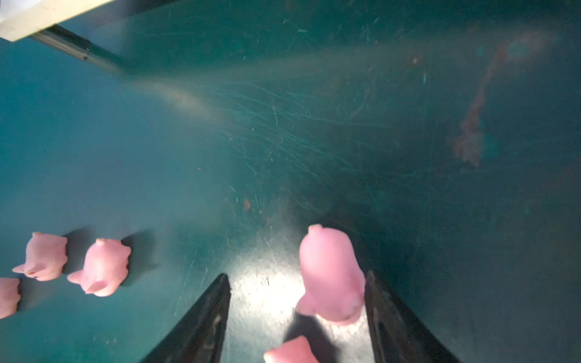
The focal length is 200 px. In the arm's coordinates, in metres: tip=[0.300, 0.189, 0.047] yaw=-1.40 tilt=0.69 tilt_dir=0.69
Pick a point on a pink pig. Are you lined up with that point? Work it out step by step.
Pink pig: at (103, 273)
Spot straight below the gripper: (311, 260)
Error right in the image ≈ -0.176 m
Error up in the image ≈ -0.024 m
Image right, in the arm's axes = (cos(yaw), sin(yaw)) = (cos(-1.40), sin(-1.40)) = (0.170, -0.985)
Image up, in the arm's axes = (-sin(yaw), cos(yaw)) = (0.985, 0.170)
Move = error right * image right + error up * image up = -0.176 * (0.170, -0.985) + (-0.024) * (0.985, 0.170) = (-0.054, 0.169) m
Goal = tip + move = (0.300, 0.189) + (-0.054, 0.169) = (0.246, 0.358) m
Distance to move = sqrt((-0.054)^2 + 0.169^2) = 0.177 m
Lined up (within 0.02 m)? 0.177 >= 0.02, so no
